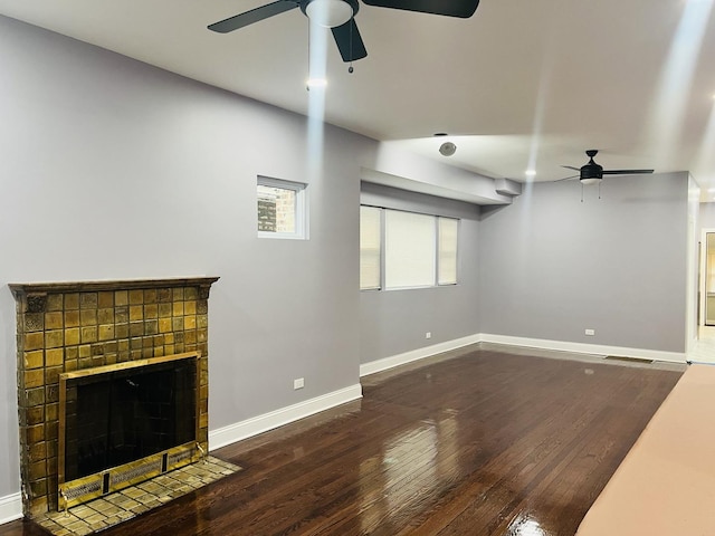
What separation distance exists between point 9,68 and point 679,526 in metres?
3.70

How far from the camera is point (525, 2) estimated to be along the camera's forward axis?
2451mm

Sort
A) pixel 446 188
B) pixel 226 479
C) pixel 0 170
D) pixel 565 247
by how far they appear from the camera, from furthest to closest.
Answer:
pixel 565 247
pixel 446 188
pixel 226 479
pixel 0 170

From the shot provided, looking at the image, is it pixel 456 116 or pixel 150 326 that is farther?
pixel 456 116

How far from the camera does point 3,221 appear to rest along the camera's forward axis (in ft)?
8.93

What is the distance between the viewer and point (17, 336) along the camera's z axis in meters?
2.78

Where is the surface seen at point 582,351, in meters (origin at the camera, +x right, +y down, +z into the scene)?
(3.51, 1.30, 7.86)

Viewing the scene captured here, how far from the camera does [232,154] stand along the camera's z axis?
3900 millimetres

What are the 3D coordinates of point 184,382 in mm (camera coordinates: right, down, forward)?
(-1199, 795, 3502)

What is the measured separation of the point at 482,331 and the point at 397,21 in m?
6.94

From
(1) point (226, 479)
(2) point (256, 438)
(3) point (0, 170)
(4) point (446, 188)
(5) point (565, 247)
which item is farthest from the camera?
(5) point (565, 247)

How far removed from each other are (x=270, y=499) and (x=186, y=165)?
2.30 metres

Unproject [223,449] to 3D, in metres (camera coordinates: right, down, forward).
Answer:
(-1.00, 1.36, 3.77)

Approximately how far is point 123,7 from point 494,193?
6.37 metres

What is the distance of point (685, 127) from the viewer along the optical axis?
4.71m

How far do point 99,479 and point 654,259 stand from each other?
7349mm

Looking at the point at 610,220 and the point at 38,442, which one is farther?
the point at 610,220

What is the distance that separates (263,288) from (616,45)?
2.98 metres

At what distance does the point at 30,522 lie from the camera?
8.92 ft

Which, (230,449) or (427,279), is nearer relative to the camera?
(230,449)

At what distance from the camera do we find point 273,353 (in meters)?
4.25

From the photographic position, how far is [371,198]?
637 centimetres

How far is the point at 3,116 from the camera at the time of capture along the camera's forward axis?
2.72 metres
